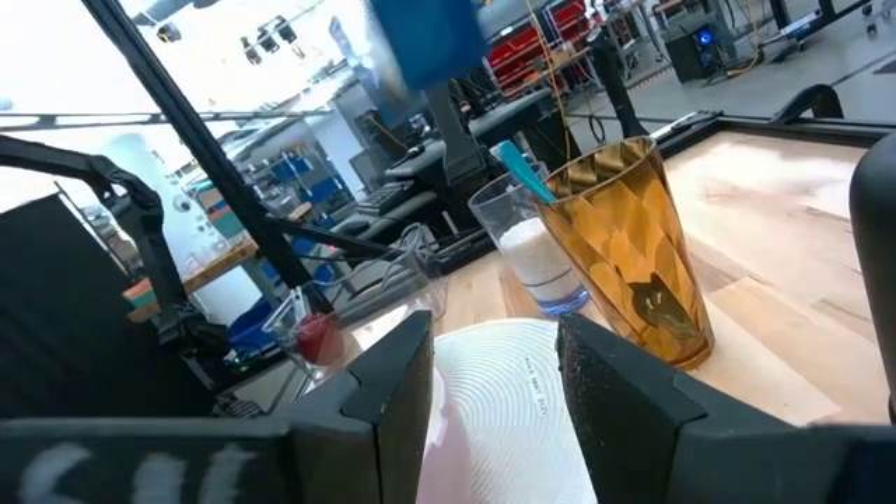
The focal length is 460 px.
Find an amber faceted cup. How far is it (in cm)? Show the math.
Location: (611, 219)
Opposite edges: (581, 276), (685, 245)
Span in the image = √((685 - 581)² + (276 - 245)²) = 109 px
Real span ≈ 7.0 cm
Depth = focal length · real span / span in the image = 460 · 7.0 / 109 = 29.5 cm
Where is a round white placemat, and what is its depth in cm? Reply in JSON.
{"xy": [496, 356], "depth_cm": 47.0}
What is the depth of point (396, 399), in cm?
6.7
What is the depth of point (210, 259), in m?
2.724
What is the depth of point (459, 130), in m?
0.736
